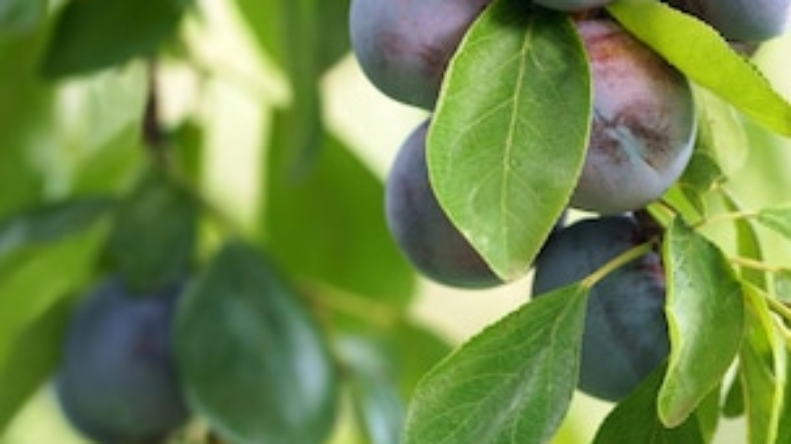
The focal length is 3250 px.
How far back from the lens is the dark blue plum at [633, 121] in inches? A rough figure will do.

22in

